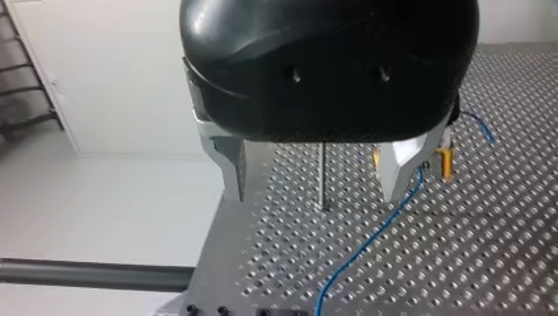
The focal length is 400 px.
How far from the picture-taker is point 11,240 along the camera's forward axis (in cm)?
147.3

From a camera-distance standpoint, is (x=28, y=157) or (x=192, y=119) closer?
(x=192, y=119)

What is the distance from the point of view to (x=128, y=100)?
1.62m

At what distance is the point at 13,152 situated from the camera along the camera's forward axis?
1924 millimetres

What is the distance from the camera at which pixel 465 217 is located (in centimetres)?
46.2

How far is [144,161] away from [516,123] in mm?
1536

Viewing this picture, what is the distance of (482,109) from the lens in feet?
2.12

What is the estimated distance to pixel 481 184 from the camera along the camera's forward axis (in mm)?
505

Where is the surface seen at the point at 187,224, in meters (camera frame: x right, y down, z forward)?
(-0.349, 0.212, 1.473)

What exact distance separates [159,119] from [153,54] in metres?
0.28

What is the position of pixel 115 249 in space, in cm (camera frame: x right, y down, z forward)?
(-58.4, 28.8, 140.3)

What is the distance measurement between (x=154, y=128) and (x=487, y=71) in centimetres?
131.6

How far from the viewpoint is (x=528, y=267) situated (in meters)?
0.40

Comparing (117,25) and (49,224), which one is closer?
(117,25)

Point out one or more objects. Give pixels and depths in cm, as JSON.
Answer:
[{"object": "post", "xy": [321, 194], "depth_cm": 48.1}]

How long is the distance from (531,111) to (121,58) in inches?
53.62

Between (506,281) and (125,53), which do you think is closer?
(506,281)

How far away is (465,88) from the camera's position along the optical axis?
706mm
